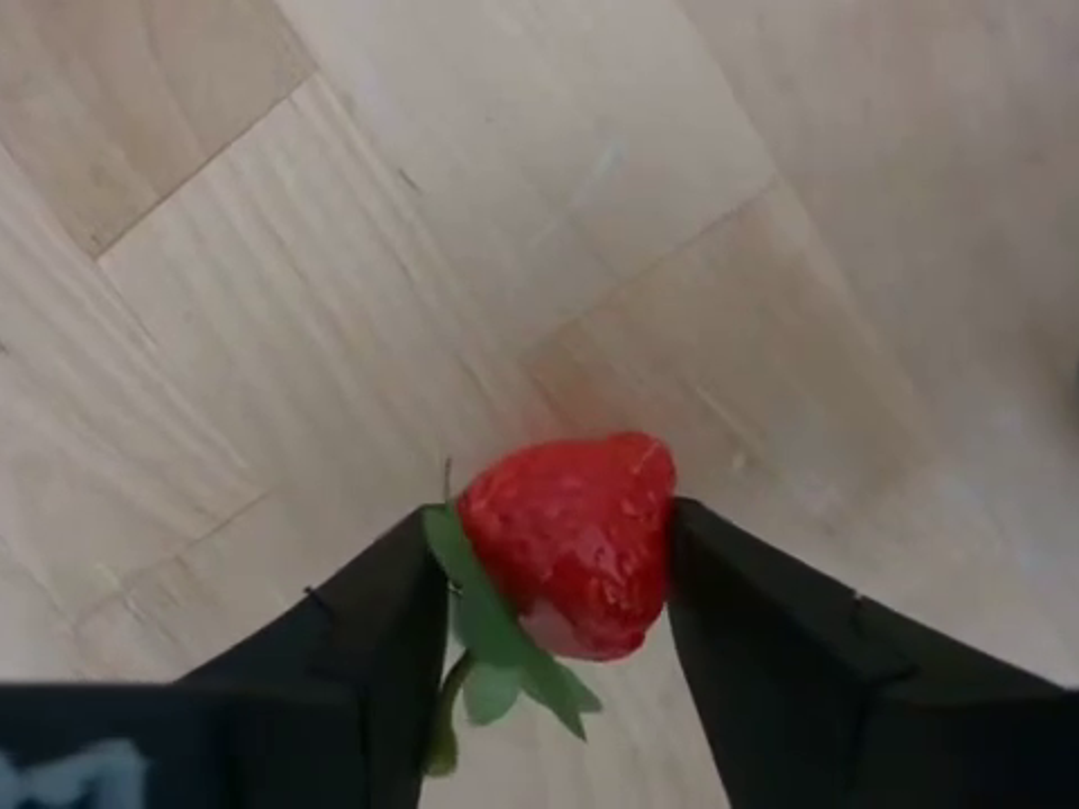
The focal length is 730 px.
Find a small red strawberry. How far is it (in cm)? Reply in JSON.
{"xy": [563, 508], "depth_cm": 9.6}
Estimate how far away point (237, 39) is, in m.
0.108
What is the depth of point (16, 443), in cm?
12.6
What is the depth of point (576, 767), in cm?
13.3
